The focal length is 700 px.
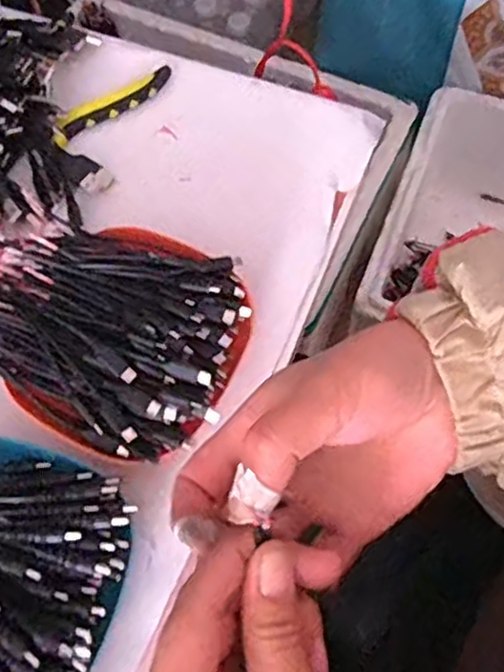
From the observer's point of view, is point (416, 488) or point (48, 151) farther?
point (48, 151)

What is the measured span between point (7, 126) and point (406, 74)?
59.5 cm

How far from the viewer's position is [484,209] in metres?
1.032

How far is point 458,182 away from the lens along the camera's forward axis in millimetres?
1017

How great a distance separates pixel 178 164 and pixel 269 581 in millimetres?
340

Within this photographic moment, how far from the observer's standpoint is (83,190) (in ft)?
1.613

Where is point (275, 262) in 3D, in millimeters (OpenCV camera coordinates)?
(16, -50, 468)

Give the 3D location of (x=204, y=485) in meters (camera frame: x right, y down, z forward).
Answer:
(-0.020, 0.062, 0.307)

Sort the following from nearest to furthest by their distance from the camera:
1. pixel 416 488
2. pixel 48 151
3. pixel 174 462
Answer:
pixel 416 488
pixel 174 462
pixel 48 151

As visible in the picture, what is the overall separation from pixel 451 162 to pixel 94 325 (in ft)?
2.381

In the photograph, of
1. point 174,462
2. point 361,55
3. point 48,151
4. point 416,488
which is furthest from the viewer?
point 361,55

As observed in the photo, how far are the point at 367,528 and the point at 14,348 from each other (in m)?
0.230

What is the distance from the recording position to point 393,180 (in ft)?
2.855

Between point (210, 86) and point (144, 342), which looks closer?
point (144, 342)

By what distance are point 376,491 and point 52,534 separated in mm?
172

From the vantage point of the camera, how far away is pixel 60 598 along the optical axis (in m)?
0.366

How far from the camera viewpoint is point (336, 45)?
2.921ft

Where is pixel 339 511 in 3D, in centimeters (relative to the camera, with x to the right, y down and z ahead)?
(3.8, 7.4, 31.0)

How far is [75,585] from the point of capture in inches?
14.64

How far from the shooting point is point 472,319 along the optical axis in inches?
11.23

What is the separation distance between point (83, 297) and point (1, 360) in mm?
60

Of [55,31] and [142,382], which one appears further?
[55,31]

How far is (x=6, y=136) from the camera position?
1.591 feet
